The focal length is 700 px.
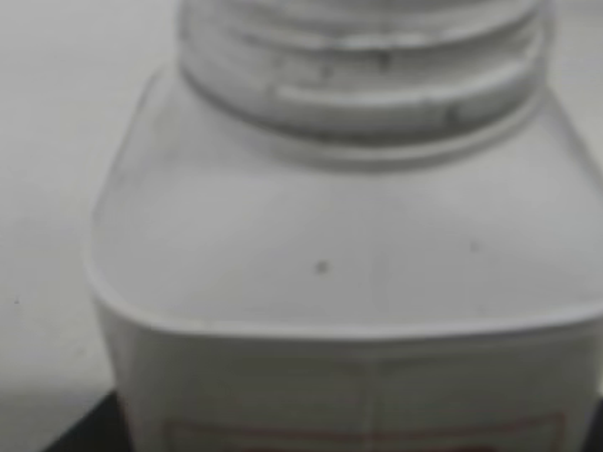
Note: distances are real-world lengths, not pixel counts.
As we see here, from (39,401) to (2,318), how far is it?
0.029 meters

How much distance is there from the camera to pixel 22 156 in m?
0.234

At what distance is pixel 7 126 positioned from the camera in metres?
0.247

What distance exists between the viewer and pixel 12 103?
25.8 centimetres

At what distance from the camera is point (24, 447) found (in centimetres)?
15.3

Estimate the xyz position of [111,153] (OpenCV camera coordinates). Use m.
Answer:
(-0.063, -0.024, 0.237)

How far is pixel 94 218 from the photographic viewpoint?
0.215 m

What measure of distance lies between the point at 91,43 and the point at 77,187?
0.100 metres

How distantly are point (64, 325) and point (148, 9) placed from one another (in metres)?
0.191

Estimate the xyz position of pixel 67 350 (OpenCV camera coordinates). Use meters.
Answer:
(-0.055, 0.029, 0.173)

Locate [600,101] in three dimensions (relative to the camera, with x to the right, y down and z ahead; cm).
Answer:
(11.7, -4.8, 26.7)

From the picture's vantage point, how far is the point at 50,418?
0.158 meters

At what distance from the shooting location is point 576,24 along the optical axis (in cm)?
31.9

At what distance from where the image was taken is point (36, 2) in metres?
0.325

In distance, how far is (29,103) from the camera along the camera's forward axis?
258 millimetres
